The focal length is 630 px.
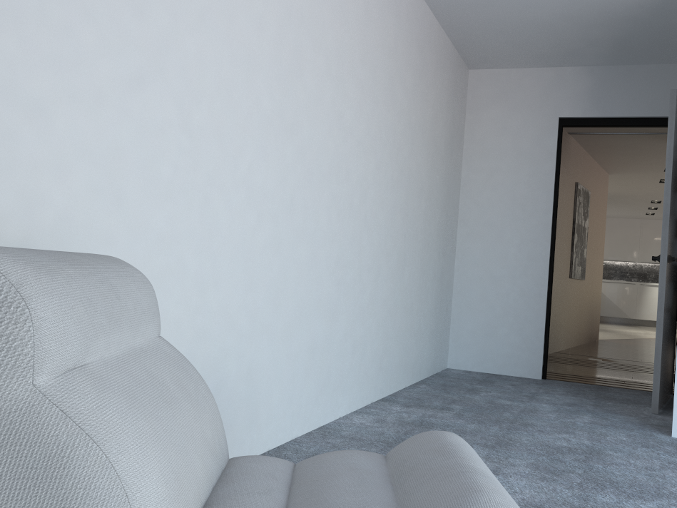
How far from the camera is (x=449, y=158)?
4.78 metres

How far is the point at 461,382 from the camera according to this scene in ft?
14.5

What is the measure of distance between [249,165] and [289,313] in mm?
661

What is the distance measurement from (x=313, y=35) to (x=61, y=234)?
4.88 ft

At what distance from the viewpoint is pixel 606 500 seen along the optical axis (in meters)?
2.11

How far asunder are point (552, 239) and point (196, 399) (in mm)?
4138

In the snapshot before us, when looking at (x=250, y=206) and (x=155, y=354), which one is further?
(x=250, y=206)

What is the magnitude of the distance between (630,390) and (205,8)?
4.02m

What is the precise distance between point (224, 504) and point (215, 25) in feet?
5.03

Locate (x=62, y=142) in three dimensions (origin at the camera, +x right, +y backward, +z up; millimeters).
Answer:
(-646, -1569, 264)

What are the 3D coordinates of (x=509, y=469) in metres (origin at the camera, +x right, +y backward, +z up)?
(0.67, -2.42, -0.85)

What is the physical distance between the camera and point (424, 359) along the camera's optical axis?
448 centimetres

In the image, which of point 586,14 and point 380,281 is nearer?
point 380,281

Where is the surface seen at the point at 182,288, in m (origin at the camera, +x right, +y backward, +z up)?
(-0.47, -2.00, -0.11)

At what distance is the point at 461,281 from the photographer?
5098 mm

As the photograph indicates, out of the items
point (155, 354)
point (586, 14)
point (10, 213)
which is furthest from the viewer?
point (586, 14)

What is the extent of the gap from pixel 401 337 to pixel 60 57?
2.81 metres

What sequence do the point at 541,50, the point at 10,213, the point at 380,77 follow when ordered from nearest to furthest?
the point at 10,213 < the point at 380,77 < the point at 541,50

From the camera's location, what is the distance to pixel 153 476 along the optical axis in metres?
0.89

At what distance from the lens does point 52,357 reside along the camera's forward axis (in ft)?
2.87

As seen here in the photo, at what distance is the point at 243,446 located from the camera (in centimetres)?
237

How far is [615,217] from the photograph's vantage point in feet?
46.5

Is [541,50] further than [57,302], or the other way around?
[541,50]
